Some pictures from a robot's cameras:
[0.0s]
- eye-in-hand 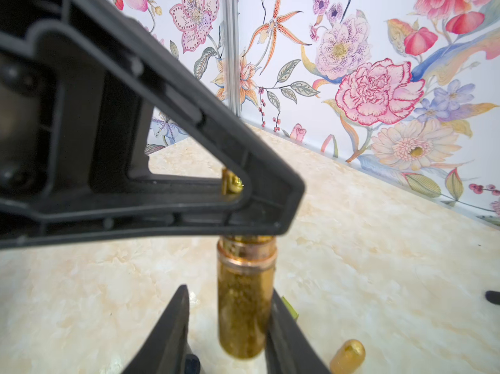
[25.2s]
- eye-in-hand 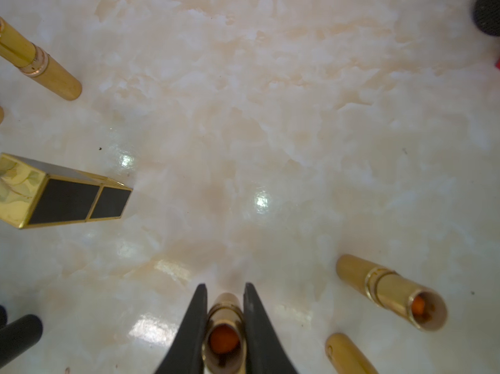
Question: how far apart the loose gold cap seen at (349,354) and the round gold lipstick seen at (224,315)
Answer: 0.099 metres

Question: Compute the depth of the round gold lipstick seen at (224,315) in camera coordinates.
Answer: 0.082 metres

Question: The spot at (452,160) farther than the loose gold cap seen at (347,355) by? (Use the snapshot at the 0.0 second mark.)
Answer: 0.231 metres

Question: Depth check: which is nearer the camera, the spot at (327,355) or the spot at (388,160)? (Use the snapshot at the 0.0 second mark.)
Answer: the spot at (327,355)

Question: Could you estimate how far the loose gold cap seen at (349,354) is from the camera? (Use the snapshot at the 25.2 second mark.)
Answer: 0.136 metres

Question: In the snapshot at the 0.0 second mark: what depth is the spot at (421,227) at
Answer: 0.423 metres

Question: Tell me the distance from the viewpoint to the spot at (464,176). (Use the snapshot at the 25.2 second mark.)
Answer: 0.171 metres

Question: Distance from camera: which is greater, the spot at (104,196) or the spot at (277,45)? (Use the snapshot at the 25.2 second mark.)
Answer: the spot at (277,45)

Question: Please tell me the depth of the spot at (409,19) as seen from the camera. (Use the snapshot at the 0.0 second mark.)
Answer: 0.401 metres

